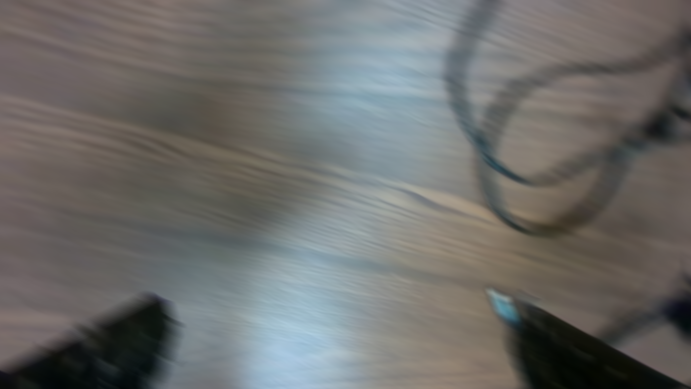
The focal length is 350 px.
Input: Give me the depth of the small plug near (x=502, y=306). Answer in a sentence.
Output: The distance between the camera and the small plug near (x=502, y=306) comes out to 13 inches.
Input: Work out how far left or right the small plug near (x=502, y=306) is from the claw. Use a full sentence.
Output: The side-to-side move that centers the gripper on the small plug near (x=502, y=306) is 6 inches right.
